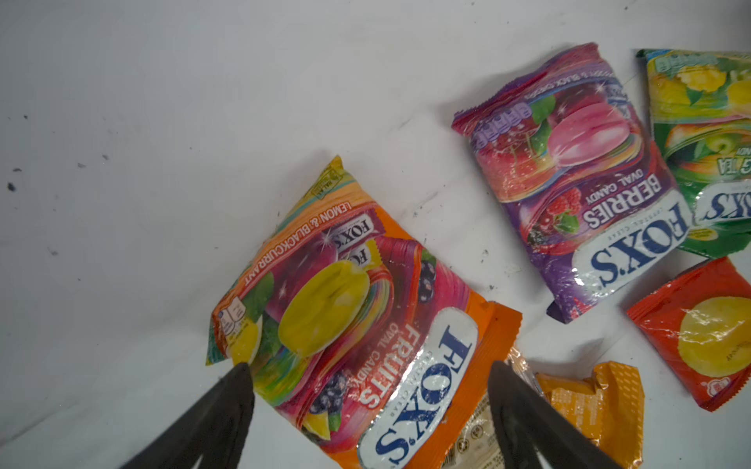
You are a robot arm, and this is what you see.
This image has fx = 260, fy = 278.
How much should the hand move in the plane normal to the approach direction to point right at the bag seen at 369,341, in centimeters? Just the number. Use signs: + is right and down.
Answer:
-0.2, 2.2
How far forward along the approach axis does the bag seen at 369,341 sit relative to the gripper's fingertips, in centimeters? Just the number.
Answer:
3.5
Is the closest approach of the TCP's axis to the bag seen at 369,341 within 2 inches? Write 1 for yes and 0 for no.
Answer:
1
